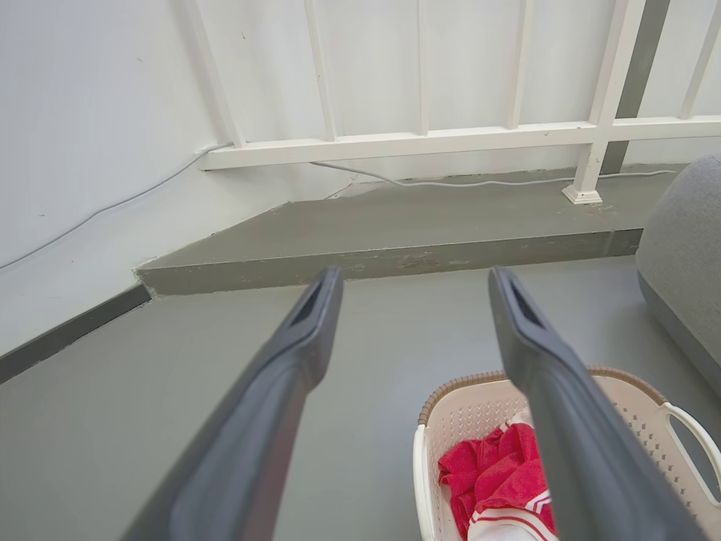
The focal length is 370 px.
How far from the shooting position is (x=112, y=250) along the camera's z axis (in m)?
0.73

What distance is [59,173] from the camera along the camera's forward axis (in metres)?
0.62

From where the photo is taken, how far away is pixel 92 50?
582 mm

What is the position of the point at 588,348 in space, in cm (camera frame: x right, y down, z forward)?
(38.3, 13.2, 57.8)

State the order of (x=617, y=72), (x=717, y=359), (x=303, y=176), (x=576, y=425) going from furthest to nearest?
(x=303, y=176), (x=617, y=72), (x=717, y=359), (x=576, y=425)

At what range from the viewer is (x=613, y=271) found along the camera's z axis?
70.8 centimetres

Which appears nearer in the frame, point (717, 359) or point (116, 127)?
point (717, 359)

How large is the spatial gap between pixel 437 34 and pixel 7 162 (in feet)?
2.45

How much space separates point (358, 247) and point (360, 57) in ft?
1.36

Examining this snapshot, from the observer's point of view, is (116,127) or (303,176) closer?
(116,127)

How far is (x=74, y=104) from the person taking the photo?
59.8 centimetres

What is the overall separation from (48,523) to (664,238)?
93.6 cm

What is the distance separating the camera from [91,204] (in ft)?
2.21

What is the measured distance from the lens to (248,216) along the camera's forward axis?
904mm

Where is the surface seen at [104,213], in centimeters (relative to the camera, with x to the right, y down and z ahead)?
(-45.9, -10.5, 69.5)

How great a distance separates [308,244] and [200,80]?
0.37 meters

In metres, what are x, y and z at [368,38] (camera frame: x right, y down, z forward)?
(0.016, -0.491, 0.752)

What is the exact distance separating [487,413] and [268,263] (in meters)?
0.51

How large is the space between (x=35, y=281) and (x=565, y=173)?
45.91 inches

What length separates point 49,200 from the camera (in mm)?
633

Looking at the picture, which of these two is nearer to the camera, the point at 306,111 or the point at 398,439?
the point at 398,439

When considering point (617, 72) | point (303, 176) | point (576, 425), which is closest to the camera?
point (576, 425)

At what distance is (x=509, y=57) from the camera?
0.69m
